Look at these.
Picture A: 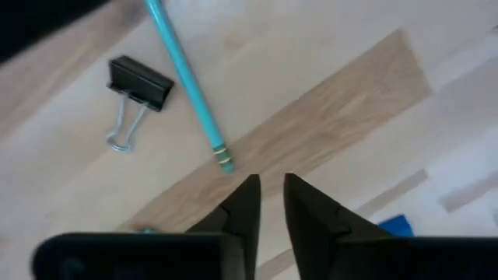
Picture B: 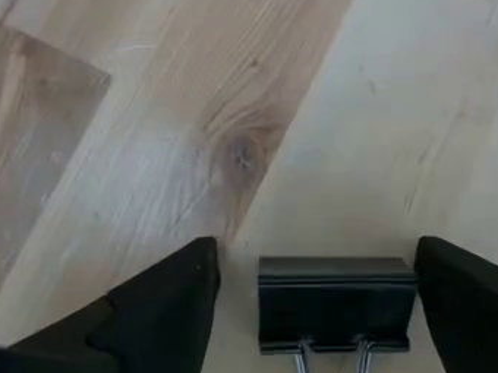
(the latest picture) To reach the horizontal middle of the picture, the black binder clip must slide left.
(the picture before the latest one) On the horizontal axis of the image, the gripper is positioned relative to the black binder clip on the right.
